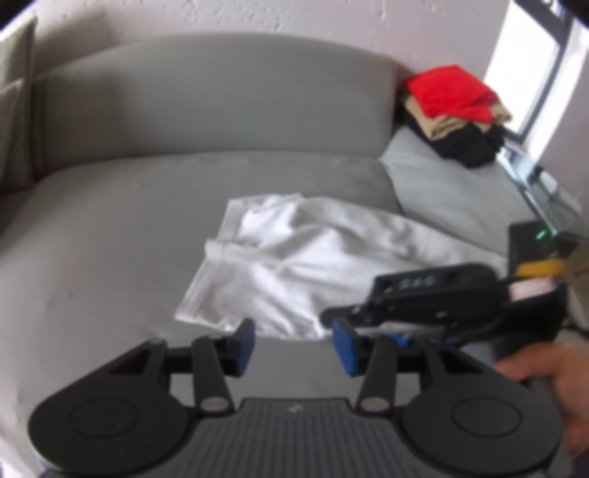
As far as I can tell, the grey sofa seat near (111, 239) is 338 mm from the camera.
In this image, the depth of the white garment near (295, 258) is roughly 353 mm.
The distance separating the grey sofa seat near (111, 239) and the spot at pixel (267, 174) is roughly 291 mm.
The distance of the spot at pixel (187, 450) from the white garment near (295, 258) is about 313 mm.
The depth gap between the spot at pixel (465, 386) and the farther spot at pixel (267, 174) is 418 mm.
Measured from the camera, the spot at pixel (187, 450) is 44 mm away.
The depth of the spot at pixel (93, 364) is 218 mm.
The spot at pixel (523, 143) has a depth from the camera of 920 mm.
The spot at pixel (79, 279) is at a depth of 284 mm.
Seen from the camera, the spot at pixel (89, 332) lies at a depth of 242 mm.
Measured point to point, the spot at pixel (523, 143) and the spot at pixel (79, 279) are 1621 mm apart.
